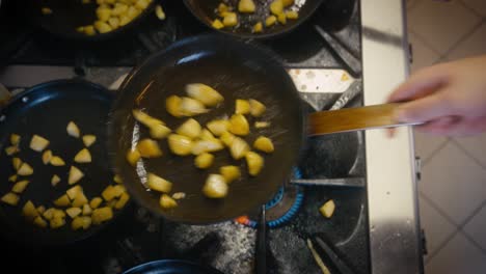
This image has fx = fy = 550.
please estimate depth for the spot at (184, 181)
In inches, please.
Answer: ~30.8 inches
What's the as-the-crow-flies distance from the diced potato cube at pixel (204, 93) to the wooden pan handle at pixel (354, 119)? In inches, please.
Answer: ~8.7 inches
Out of the spot at (254, 21) and the wooden pan handle at pixel (354, 119), which is closer in?
Answer: the wooden pan handle at pixel (354, 119)
i need the depth for the frying pan at pixel (232, 83)
In inches, please.
Answer: ~32.4 inches
